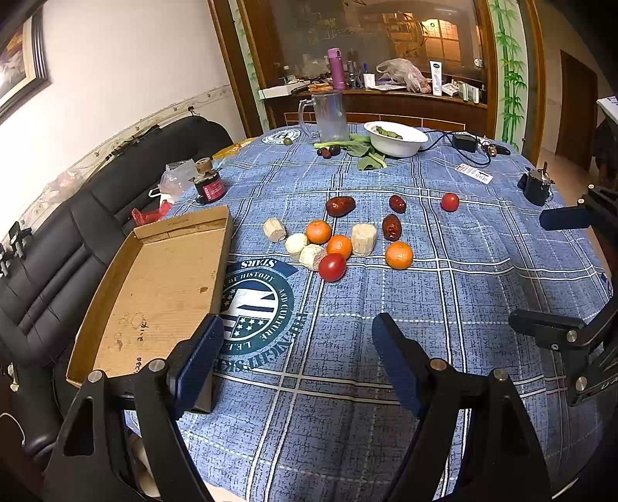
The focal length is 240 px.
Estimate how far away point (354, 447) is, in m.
0.135
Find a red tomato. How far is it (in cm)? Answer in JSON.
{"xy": [331, 269], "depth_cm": 25.6}
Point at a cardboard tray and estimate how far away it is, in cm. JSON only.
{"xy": [164, 277], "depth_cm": 31.1}
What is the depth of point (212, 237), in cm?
36.7
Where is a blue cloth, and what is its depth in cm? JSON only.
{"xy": [308, 419], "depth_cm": 16.1}
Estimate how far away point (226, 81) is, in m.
1.417
